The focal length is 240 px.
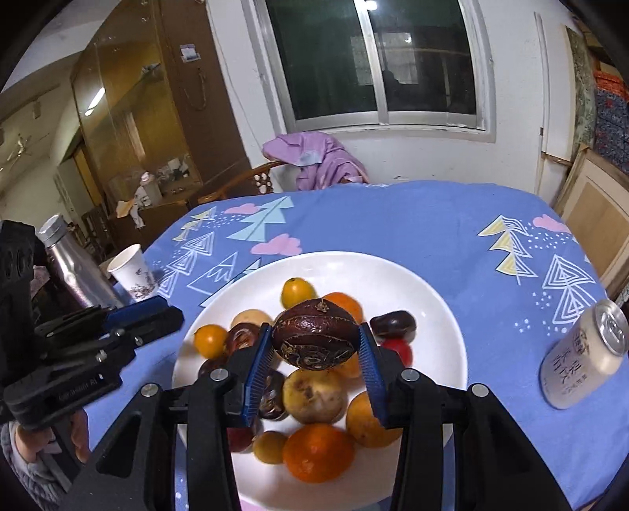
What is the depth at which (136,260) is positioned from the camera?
30.9 cm

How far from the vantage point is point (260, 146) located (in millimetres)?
1276

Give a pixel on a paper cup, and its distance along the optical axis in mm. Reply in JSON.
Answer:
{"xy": [132, 271], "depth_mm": 303}

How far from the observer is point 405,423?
6.2 centimetres

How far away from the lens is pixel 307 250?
1.124ft

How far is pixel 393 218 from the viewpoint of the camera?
36.0cm

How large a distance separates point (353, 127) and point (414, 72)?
1.559 feet

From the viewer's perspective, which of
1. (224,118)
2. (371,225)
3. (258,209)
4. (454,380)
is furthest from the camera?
(224,118)

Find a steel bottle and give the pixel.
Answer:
[75, 267]

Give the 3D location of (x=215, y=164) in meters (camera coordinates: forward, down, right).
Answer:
(1.103, -0.537, -0.522)

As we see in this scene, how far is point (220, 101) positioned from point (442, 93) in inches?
46.42

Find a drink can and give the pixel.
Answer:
(582, 350)

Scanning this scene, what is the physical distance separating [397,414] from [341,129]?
137.0 cm

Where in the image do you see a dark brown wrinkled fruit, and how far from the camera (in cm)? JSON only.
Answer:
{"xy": [315, 338], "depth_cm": 10.4}

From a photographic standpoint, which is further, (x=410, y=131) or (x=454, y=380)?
(x=410, y=131)

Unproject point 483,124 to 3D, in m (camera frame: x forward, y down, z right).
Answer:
(0.864, -0.749, 0.870)

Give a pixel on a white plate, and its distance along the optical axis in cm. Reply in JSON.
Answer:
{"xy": [393, 274], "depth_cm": 23.7}

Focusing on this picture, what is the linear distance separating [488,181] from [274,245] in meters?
1.21

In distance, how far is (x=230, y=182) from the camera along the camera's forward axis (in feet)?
3.36

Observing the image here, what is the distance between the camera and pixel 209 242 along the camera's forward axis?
432mm

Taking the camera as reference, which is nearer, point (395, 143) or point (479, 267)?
point (479, 267)

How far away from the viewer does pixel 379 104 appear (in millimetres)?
1015
